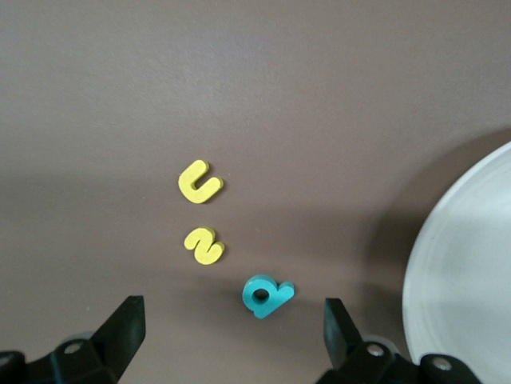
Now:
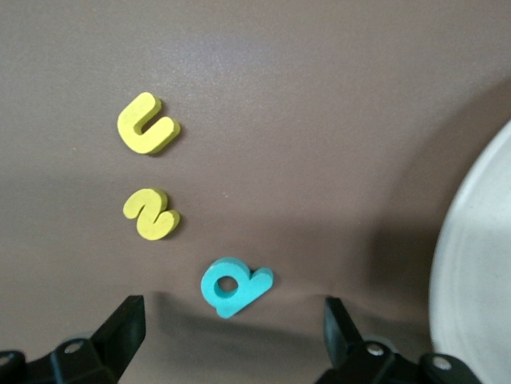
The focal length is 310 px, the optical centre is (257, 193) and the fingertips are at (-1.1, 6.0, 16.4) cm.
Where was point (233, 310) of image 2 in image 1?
[266, 313]
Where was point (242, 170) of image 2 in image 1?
[269, 212]
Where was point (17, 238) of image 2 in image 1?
[103, 265]
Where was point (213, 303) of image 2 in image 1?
[251, 308]
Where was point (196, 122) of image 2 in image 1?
[235, 178]
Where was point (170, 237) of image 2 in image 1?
[218, 261]
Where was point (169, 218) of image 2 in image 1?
[218, 249]
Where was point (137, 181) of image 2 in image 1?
[194, 222]
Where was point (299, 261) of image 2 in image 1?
[312, 276]
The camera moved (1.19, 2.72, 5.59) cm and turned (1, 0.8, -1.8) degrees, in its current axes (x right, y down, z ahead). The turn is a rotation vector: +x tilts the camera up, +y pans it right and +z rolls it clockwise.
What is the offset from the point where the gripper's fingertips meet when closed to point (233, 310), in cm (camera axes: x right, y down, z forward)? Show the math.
Same point in image 1: (266, 313)
Lens distortion: small
With the camera's turn undone = (266, 313) rotated by (-1, -0.8, 1.8) degrees = (258, 319)
Shift in x = 258 - 233 = 25 px
Pixels from centre = 258 - 257 = 1 px
Depth = (focal length · move right - pixels from centre · move ahead) / shift = (310 · 1.19 - 1 · 5.59) / 25 = (368.9 - 5.59) / 25 = 363.31 / 25 = 14.5 cm
Right of the camera = (x - centre x) · depth / focal length = (233 - 257) · 14.5 / 310 = -1.1 cm
Down from the camera = (y - centre y) · depth / focal length = (310 - 193) · 14.5 / 310 = 5.5 cm
Offset = (right, down, depth) - fingertips = (-1.1, 5.5, 14.5) - (-1.1, 6.0, 16.4) = (0.0, -0.5, -1.9) cm
Is that point where the fingertips would close? yes
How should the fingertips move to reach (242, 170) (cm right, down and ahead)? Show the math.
Same point in image 1: (269, 212)
Lens distortion: small
With the camera's turn undone = (269, 212) rotated by (-1, -0.8, 1.8) degrees = (264, 218)
Shift in y = 218 - 170 = 48 px
Pixels from centre = 218 - 193 = 25 px
Depth = (focal length · move down - pixels from centre · move ahead) / shift = (310 · 2.72 - 25 · 5.59) / 48 = (843.2 - 139.75) / 48 = 703.45 / 48 = 14.7 cm
Right of the camera = (x - centre x) · depth / focal length = (242 - 257) · 14.7 / 310 = -0.7 cm
Down from the camera = (y - centre y) · depth / focal length = (170 - 193) · 14.7 / 310 = -1.1 cm
Offset = (right, down, depth) - fingertips = (-0.7, -1.1, 14.7) - (-1.1, 6.0, 16.4) = (0.4, -7.1, -1.7) cm
Is that point where the fingertips would close? no
